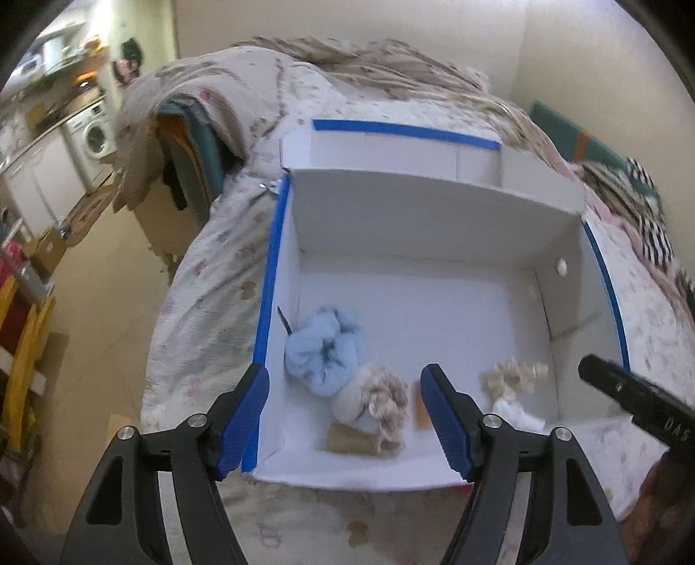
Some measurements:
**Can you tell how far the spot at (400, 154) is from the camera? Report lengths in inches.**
I'd say 15.4 inches.

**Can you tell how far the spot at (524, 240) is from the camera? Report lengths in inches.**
I'd say 10.4 inches.

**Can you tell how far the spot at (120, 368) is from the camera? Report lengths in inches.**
I'd say 27.8 inches.

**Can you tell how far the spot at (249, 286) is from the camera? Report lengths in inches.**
I'd say 12.8 inches.

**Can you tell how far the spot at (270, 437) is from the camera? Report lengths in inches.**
I'd say 6.5 inches.

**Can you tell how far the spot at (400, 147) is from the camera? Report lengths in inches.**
I'd say 15.3 inches.

